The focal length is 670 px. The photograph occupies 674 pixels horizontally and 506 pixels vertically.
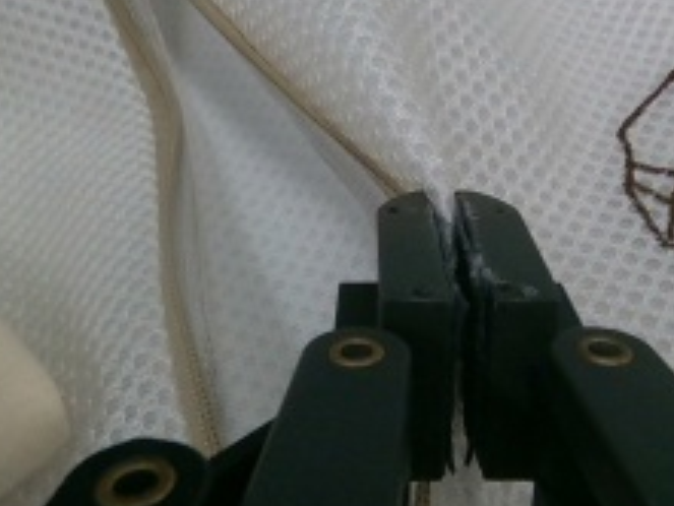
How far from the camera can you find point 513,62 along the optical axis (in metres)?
0.132

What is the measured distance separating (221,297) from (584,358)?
64 millimetres

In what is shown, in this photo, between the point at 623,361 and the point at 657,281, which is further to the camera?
the point at 657,281

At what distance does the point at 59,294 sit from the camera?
0.121m

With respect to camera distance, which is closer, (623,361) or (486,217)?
(623,361)

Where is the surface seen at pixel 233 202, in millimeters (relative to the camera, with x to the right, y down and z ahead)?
(-18, -9, 123)

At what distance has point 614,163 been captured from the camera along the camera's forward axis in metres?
0.127

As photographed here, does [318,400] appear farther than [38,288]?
No

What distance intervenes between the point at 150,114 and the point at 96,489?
0.103m

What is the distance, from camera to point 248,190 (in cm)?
12.3

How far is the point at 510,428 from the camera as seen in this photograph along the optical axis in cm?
7.9

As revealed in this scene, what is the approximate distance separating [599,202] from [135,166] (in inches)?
3.63

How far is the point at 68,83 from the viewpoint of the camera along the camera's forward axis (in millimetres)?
156

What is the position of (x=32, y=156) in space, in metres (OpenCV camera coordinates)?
(-0.064, -0.021, 0.147)

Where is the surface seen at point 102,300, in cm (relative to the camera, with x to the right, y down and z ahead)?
(-3.9, 0.8, 11.8)

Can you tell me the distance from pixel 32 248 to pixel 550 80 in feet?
0.361

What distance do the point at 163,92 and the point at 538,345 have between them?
106 mm

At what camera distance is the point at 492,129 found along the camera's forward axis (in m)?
0.121

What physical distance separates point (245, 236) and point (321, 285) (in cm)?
1.9

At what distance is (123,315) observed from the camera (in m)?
0.114

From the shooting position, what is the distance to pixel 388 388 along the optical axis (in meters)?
0.065

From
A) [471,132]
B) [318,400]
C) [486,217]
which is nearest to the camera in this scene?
[318,400]

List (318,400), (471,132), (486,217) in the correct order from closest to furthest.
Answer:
(318,400) → (486,217) → (471,132)
